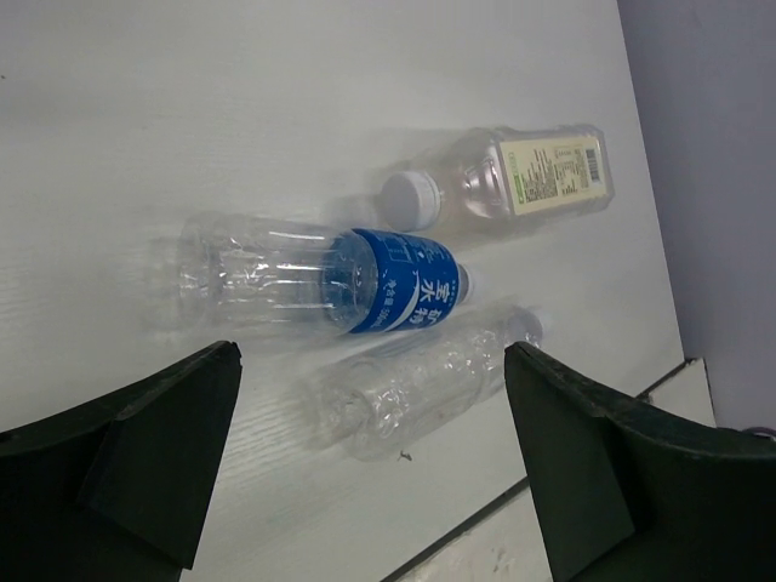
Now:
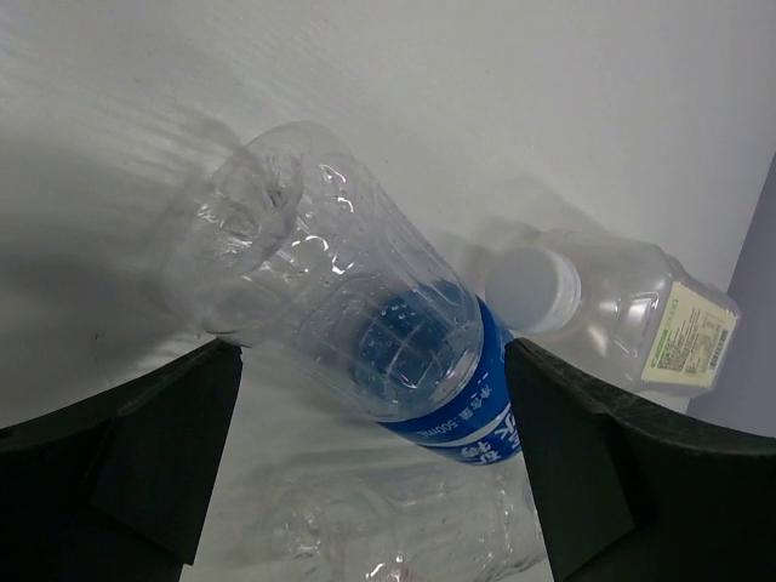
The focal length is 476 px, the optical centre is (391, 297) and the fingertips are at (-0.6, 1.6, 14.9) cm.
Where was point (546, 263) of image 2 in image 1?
[405, 180]
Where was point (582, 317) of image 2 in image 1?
[456, 198]
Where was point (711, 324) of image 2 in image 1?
[565, 152]
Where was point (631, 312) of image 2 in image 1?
[486, 177]
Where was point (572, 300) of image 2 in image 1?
[432, 193]
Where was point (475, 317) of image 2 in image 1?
[361, 245]
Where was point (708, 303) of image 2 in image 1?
[552, 140]
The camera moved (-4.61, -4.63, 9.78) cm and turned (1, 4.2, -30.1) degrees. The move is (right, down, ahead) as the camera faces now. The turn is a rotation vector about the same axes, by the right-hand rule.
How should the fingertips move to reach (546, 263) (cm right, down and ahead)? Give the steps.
Match in image 1: (405, 180)
Lens distortion: small
With the camera's turn undone = (405, 180) rotated by (-1, -4.2, 30.1) degrees = (426, 203)
Disparity in x = 426 - 546 = -120 px
Pixels from centre = 426 - 391 = 35 px
Depth = (focal length * move right - pixels from centre * move ahead) / disparity = (476 * (-4.61) - 35 * 9.78) / (-120) = (-2194.36 - 342.3) / (-120) = -2536.66 / (-120) = 21.1 cm
Right of the camera = (x - centre x) * depth / focal length = (546 - 391) * 21.1 / 476 = 6.9 cm
Down from the camera = (y - centre y) * depth / focal length = (263 - 297) * 21.1 / 476 = -1.5 cm
From the fingertips = (right, down, depth) - fingertips = (6.9, -1.5, 21.1) - (-0.6, 1.6, 14.9) = (7.5, -3.1, 6.2) cm
Between the fingers? no
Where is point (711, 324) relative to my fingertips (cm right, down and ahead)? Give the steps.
Match in image 1: (565, 152)
Lens distortion: small
With the camera's turn undone = (565, 152) rotated by (-1, -4.2, 30.1) degrees = (572, 259)
Disparity in x = 572 - 711 = -139 px
Pixels from centre = 572 - 391 = 181 px
Depth = (focal length * move right - pixels from centre * move ahead) / disparity = (476 * (-4.61) - 181 * 9.78) / (-139) = (-2194.36 - 1770.18) / (-139) = -3964.54 / (-139) = 28.5 cm
Right of the camera ~ 19.4 cm
Down from the camera ~ 1.6 cm
From the fingertips = (right, down, depth) - fingertips = (19.4, 1.6, 28.5) - (-0.6, 1.6, 14.9) = (20.0, 0.0, 13.6) cm
Between the fingers? no
